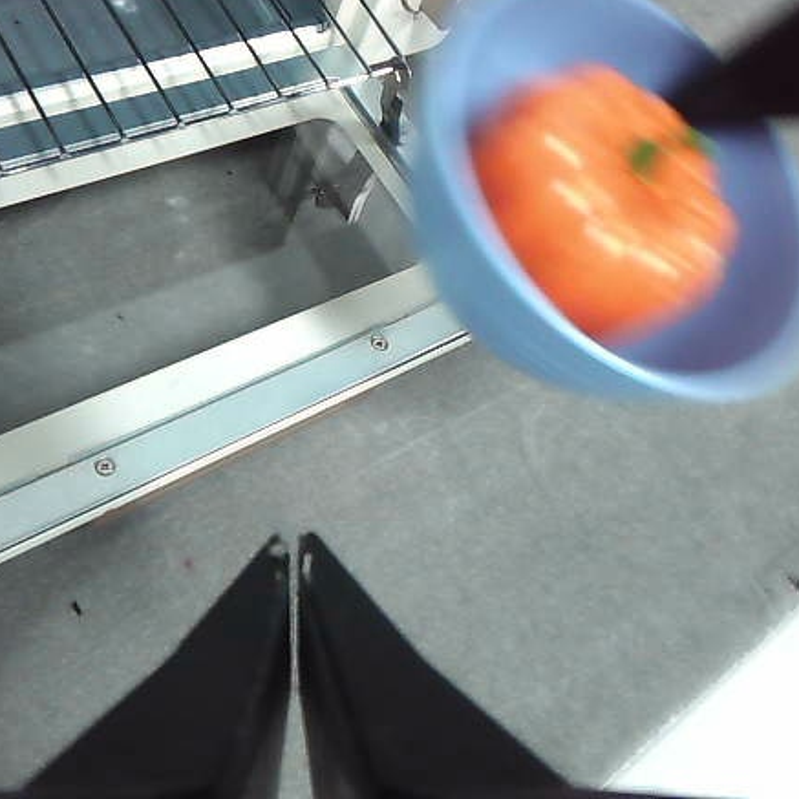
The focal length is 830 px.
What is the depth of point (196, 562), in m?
0.320
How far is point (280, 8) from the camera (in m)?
0.389
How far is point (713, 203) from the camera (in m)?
0.251
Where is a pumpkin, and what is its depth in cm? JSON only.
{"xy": [602, 196], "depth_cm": 23.9}
